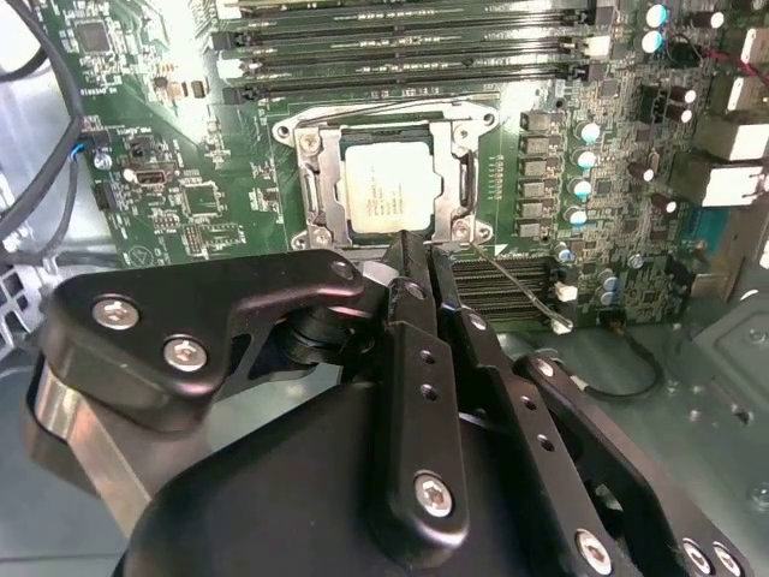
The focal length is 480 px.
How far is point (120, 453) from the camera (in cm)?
6.3
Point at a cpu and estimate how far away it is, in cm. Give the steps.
Pixel: (385, 192)
Edge pixels: (345, 189), (441, 186)
Apparent span = √((441 - 345)² + (189 - 186)²) = 96 px
True span ≈ 4.6 cm
Depth = focal length · true span / apparent span = 480 · 4.6 / 96 = 23.0 cm
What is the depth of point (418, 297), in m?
0.124
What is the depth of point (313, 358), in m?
0.110
